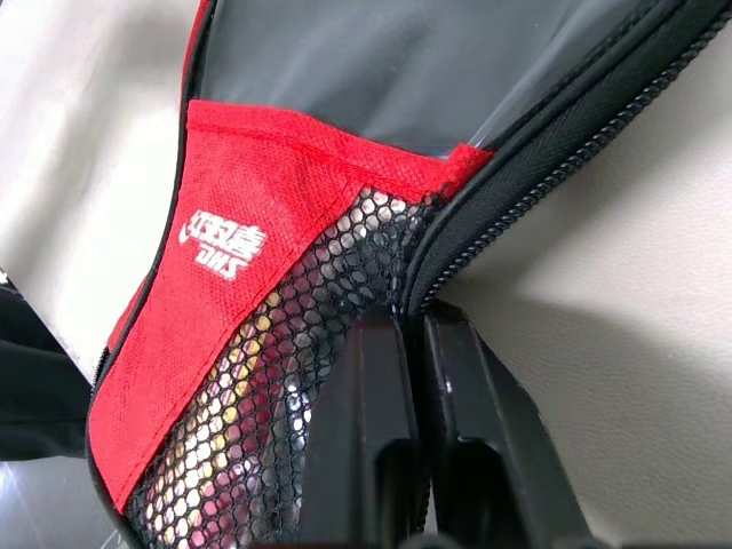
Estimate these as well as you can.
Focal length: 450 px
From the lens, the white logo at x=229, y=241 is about 11.8 centimeters away.
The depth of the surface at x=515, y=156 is 7.5 centimeters.
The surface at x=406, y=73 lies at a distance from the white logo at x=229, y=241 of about 6.1 centimeters.
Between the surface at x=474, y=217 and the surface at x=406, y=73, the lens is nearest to the surface at x=474, y=217.
